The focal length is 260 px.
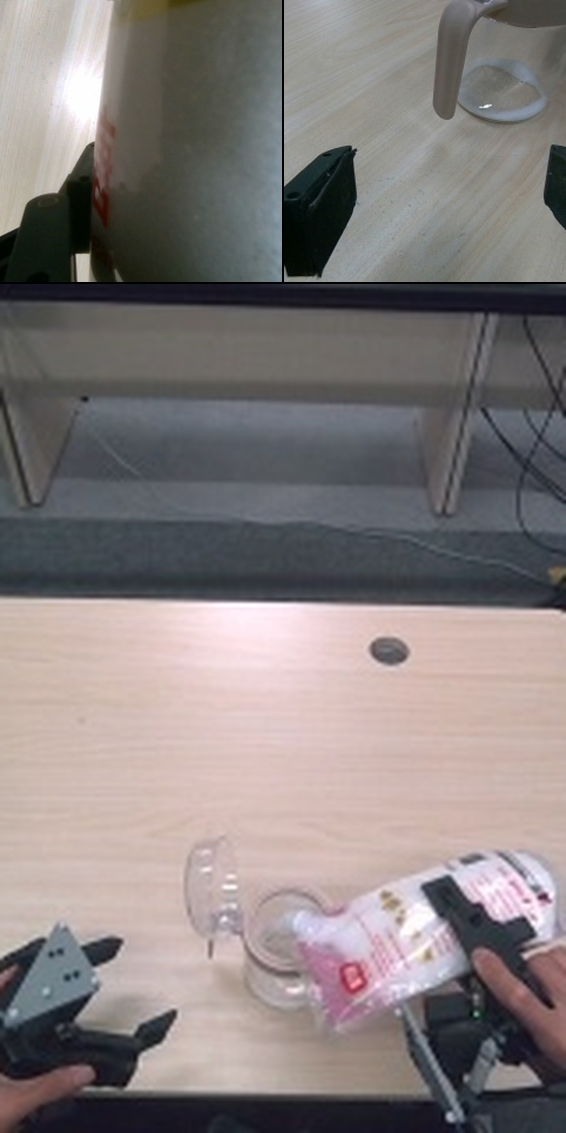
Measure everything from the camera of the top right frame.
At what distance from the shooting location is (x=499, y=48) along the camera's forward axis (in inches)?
5.81

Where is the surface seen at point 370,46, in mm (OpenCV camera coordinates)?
(-54, -94, 255)

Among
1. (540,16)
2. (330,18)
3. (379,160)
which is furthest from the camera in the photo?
(330,18)

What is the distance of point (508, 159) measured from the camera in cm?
17.1

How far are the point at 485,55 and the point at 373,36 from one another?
15.6cm

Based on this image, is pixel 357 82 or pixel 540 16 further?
pixel 357 82

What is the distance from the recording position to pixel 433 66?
234 millimetres

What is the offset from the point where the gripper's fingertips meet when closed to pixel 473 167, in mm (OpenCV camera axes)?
(20, 10, 54)

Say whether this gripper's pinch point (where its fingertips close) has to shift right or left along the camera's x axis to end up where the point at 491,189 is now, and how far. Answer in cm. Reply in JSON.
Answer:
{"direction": "right", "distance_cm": 2.9}

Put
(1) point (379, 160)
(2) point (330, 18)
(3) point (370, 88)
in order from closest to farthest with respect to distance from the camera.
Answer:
(1) point (379, 160) → (3) point (370, 88) → (2) point (330, 18)

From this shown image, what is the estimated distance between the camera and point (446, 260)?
0.434 ft

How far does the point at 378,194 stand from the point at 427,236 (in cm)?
3.9

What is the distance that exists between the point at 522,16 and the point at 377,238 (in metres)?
0.138

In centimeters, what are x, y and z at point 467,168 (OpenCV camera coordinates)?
(2.8, 1.8, 16.7)

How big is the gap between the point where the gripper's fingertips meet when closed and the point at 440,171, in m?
0.054

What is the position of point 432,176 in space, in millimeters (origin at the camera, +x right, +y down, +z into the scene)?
(5, 23, 164)

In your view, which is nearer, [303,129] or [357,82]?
[303,129]

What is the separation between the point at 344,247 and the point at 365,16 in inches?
10.03

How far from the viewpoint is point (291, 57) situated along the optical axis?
0.243 metres

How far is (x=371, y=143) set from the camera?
0.179 meters

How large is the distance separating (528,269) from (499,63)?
0.117 m

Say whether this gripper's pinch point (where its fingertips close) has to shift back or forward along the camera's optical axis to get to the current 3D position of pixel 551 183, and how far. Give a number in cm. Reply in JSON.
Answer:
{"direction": "back", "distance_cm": 1.9}

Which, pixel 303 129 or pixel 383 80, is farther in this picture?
pixel 383 80

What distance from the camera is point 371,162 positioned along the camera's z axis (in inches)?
6.69

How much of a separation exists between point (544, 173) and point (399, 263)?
4.17 inches

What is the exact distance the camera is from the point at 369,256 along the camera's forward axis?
13.4cm

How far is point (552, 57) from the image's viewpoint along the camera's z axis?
0.151 metres
